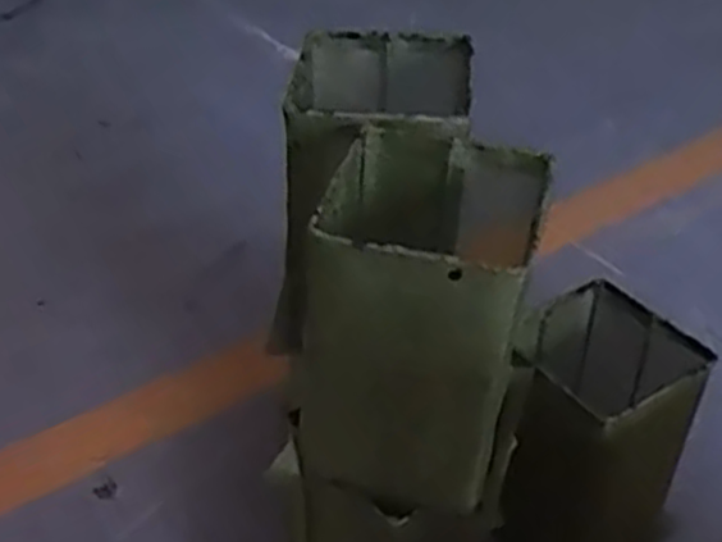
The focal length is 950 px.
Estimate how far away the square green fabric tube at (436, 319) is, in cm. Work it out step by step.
Opposite edges: (454, 137), (381, 501)
Actual size ≈ 27.9 cm
Size in the image = √((454 - 381)² + (501 - 137)²) = 371 px
Distance from the camera = focal length · actual size / size in the image = 950 · 27.9 / 371 = 71.4 cm
